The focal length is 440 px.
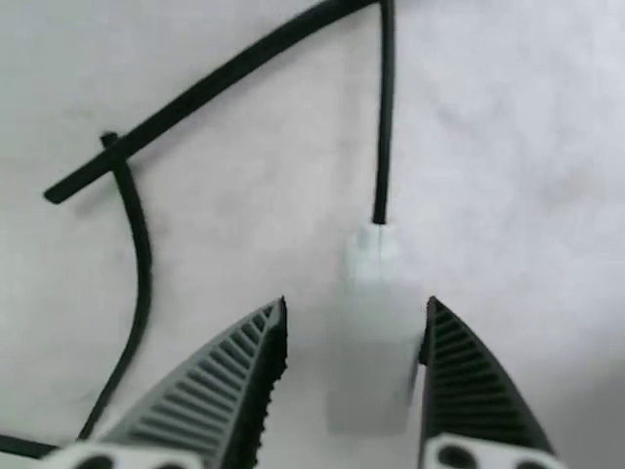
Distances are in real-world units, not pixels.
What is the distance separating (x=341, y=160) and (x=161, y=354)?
0.281 feet

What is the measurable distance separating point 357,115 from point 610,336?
4.07 inches

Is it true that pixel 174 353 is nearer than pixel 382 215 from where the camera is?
No

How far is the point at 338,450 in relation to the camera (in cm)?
15.7

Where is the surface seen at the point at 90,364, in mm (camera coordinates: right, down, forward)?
(-73, 43, 146)

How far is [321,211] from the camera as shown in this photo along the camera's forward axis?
12.3cm

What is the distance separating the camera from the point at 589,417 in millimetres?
148

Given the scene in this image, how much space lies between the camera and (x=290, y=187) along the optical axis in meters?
0.121

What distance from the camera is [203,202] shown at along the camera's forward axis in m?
0.124

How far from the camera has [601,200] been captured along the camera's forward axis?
120mm

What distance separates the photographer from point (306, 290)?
0.133 meters

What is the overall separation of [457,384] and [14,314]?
5.25 inches

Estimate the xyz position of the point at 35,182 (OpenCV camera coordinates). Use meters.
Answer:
(-0.077, -0.015, 0.123)

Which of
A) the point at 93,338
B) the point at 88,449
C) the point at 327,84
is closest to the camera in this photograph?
the point at 88,449

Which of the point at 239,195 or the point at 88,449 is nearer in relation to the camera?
the point at 88,449

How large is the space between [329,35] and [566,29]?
0.056 m

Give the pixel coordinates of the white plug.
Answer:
[374, 326]

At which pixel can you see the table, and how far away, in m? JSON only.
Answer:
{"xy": [537, 147], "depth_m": 0.115}

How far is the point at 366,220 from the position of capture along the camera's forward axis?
12.4 centimetres
